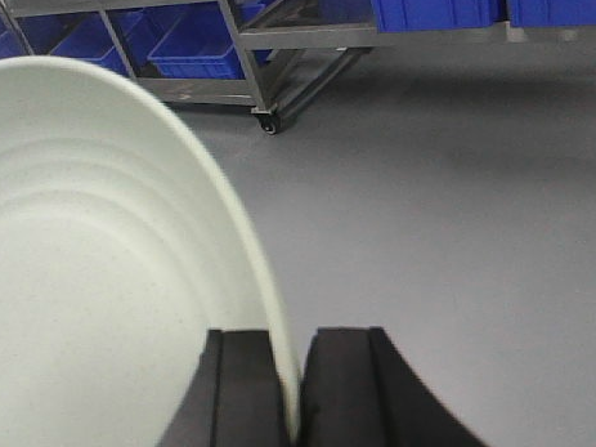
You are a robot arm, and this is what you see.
Camera distance of the spot at pixel [439, 245]? I need it in m.
Answer: about 1.6 m
From the camera's viewpoint, is the spot at pixel [16, 44] closer in than the plate @ [41, 338]?
Answer: no
Report the point-to-point distance between the plate @ [41, 338] and the spot at pixel [439, 245]. I need it in m.
Answer: about 1.5 m
Is the spot at pixel [586, 223] further back in the scene than the spot at pixel [102, 25]?
Answer: no
Which sits further from the lens, the spot at pixel [554, 61] or the spot at pixel [192, 352]?
Answer: the spot at pixel [554, 61]
